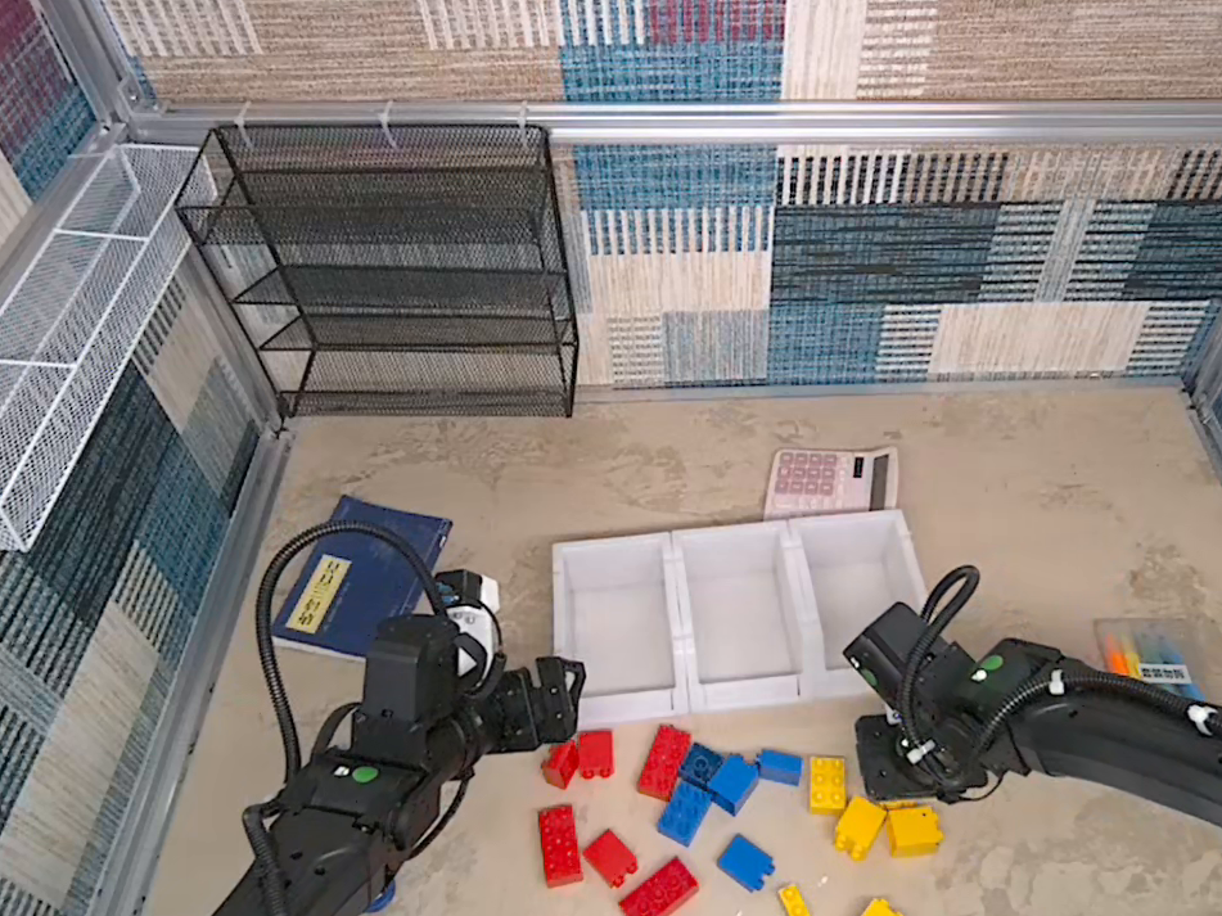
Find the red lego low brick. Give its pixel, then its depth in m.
(671, 884), 0.839 m
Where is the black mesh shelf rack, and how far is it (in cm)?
(382, 270), 112.0 cm
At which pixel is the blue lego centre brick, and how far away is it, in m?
(747, 863), 0.862 m
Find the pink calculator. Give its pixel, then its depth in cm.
(803, 479), 112.0 cm
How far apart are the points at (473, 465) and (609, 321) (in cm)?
23.9
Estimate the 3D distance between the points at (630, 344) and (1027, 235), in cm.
48.2
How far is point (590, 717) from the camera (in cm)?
94.2
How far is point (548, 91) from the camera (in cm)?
95.3
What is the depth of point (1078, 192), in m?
1.065
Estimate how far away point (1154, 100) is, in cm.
96.9
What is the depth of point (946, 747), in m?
0.664
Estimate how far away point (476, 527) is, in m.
1.105
